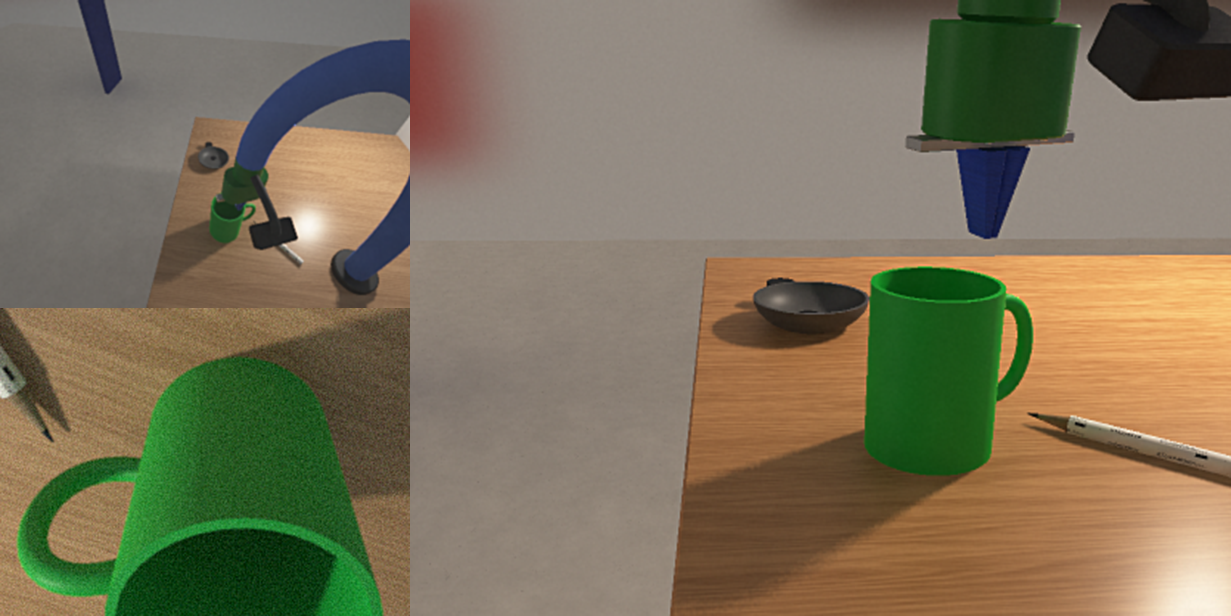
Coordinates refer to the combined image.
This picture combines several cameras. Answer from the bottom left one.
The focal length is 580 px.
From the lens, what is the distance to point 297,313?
0.712 feet

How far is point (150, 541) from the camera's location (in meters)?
0.149

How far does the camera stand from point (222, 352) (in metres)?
0.227

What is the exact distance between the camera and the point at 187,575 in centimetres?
22.3

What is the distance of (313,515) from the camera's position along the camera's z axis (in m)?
0.151

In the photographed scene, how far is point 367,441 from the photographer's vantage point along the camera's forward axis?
247 millimetres

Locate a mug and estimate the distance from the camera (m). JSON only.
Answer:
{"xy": [227, 581], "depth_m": 0.228}
